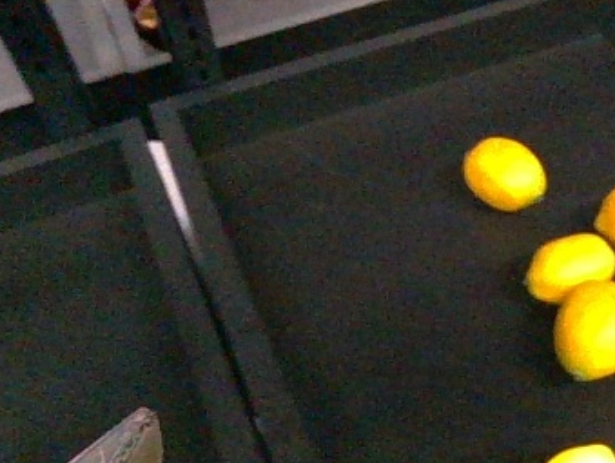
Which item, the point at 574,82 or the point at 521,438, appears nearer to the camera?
the point at 521,438

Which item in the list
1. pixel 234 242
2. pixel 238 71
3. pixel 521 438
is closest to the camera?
pixel 521 438

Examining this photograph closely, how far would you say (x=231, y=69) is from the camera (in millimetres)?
915

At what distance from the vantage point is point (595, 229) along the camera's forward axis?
2.163ft

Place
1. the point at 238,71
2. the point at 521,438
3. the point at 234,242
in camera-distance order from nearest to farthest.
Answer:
the point at 521,438, the point at 234,242, the point at 238,71

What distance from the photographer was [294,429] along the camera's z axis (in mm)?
497

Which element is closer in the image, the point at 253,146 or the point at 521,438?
the point at 521,438

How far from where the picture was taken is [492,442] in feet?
1.723

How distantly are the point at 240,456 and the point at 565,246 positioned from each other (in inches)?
12.54

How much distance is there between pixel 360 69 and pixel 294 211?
198mm

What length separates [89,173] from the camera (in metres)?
0.812

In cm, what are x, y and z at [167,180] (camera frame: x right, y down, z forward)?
(-14.8, -5.4, 80.6)

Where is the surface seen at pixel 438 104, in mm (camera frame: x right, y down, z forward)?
(153, -148, 846)

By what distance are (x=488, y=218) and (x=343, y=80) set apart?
25.3cm

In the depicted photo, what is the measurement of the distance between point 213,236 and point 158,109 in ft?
0.732

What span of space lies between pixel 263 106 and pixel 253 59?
0.369 feet

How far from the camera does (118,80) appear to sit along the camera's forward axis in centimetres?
88.4

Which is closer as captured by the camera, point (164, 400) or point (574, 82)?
point (164, 400)

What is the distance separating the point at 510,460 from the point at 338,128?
1.487ft

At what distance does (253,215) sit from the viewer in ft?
2.485

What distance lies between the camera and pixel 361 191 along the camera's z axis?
754 millimetres

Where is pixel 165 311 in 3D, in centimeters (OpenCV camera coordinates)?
(-12.9, 7.4, 68.3)

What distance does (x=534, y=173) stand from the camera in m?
0.669
